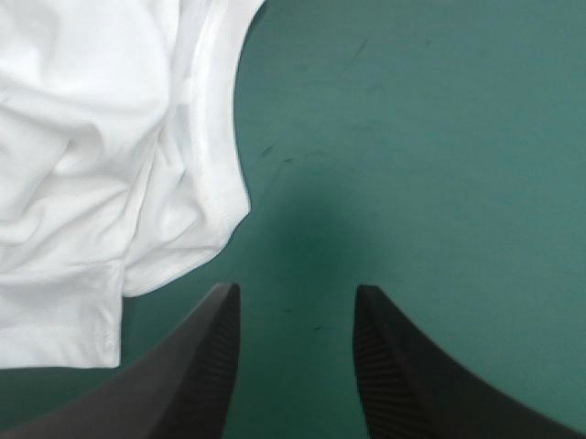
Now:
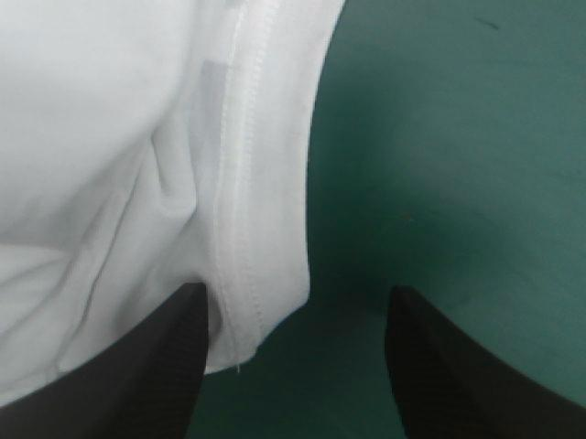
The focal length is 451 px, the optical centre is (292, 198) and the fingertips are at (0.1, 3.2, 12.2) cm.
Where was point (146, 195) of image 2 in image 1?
[160, 164]
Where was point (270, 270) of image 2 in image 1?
[224, 194]
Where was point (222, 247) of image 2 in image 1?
[200, 185]
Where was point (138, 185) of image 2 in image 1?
[155, 160]
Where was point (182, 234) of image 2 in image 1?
[180, 182]
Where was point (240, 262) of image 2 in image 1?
[211, 190]
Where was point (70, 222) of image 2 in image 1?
[125, 173]
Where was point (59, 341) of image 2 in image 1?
[125, 242]
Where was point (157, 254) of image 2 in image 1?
[168, 193]
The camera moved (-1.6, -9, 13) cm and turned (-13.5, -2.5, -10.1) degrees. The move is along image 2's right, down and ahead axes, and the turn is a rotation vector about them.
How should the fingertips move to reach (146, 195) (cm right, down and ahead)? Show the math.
Match in image 1: (160, 164)
Lens distortion: small
Without the rotation = (160, 164) rotated by (13.5, 2.5, 10.1) degrees = (193, 32)
Parallax in y = 32 − 195 = -163 px
Pixels from centre = 32 − 198 = -166 px
Depth = (focal length × move down − pixels from centre × move ahead) ÷ parallax = (451 × (-9) − (-166) × 13) ÷ (-163) = (-4059 − (-2158)) ÷ (-163) = -1901 ÷ (-163) = 11.7 cm
Right of the camera = (x − centre x) × depth ÷ focal length = (146 − 292) × 11.7 ÷ 451 = -3.8 cm
Down from the camera = (y − centre y) × depth ÷ focal length = (195 − 198) × 11.7 ÷ 451 = -0.1 cm
Offset = (right, down, depth) − fingertips = (-3.8, -0.1, 11.7) − (0.1, 3.2, 12.2) = (-3.9, -3.3, -0.5) cm
Would the fingertips close on that exact spot? no
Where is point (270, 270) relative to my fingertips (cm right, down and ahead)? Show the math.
Match in image 1: (224, 194)
Lens distortion: small
Without the rotation = (224, 194) rotated by (13.5, 2.5, 10.1) degrees = (253, 76)
Parallax in y = 76 − 270 = -194 px
Pixels from centre = 76 − 198 = -122 px
Depth = (focal length × move down − pixels from centre × move ahead) ÷ parallax = (451 × (-9) − (-122) × 13) ÷ (-194) = (-4059 − (-1586)) ÷ (-194) = -2473 ÷ (-194) = 12.7 cm
Right of the camera = (x − centre x) × depth ÷ focal length = (270 − 292) × 12.7 ÷ 451 = -0.6 cm
Down from the camera = (y − centre y) × depth ÷ focal length = (270 − 198) × 12.7 ÷ 451 = 2.0 cm
Offset = (right, down, depth) − fingertips = (-0.6, 2.0, 12.7) − (0.1, 3.2, 12.2) = (-0.7, -1.2, 0.5) cm
Would the fingertips close on that exact spot? maybe
